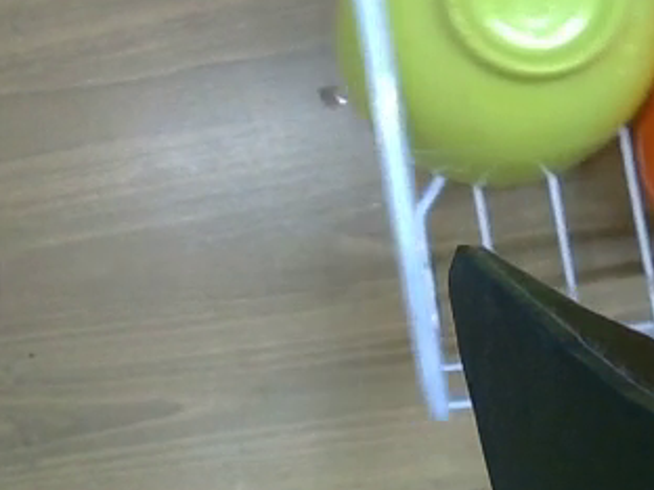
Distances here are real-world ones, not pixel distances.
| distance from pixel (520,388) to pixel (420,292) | 9.9 centimeters |
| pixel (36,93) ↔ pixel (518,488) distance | 31.0 centimeters |
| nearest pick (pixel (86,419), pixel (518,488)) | pixel (518,488) |
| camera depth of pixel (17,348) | 37.5 centimeters |
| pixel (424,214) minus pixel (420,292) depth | 13.2 centimeters |
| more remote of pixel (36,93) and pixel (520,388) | pixel (36,93) |
